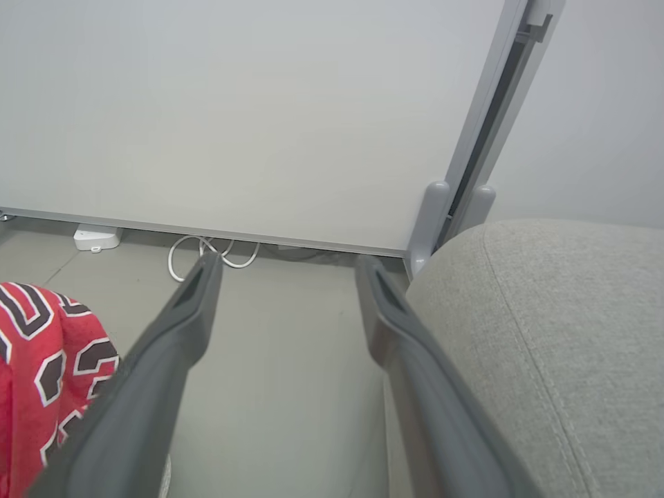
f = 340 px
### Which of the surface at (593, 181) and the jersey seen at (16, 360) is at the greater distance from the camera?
surface at (593, 181)

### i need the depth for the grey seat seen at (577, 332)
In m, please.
0.224

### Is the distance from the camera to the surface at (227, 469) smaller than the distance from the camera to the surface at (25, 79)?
Yes.

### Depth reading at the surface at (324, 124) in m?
0.553

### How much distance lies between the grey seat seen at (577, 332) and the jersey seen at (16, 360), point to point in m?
0.326

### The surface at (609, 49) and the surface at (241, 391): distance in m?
0.718

